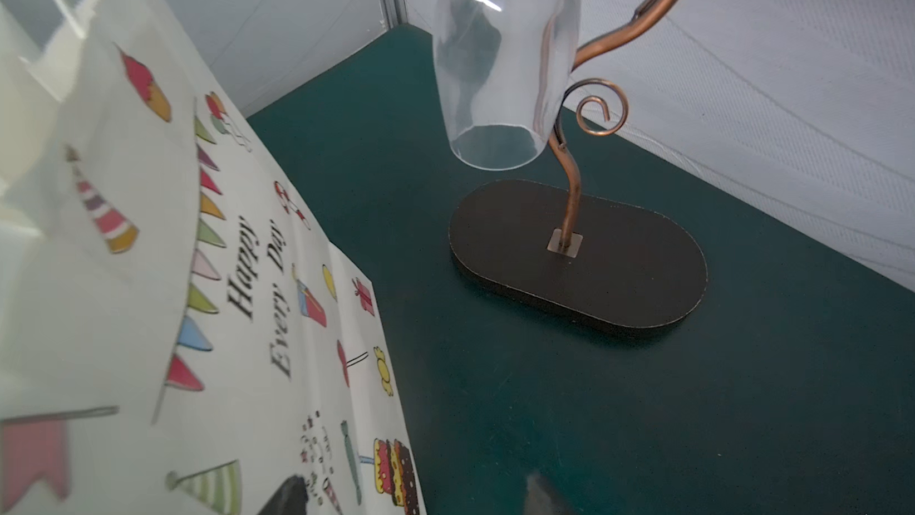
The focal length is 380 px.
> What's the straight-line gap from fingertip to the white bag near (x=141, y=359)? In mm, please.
83 millimeters
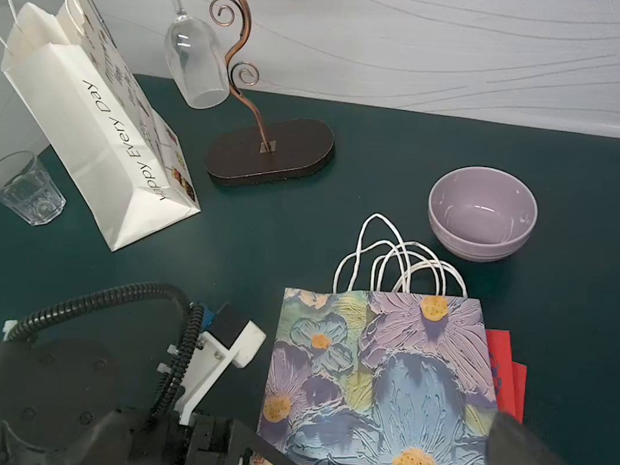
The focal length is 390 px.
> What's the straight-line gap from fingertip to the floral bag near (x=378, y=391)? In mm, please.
300 millimeters
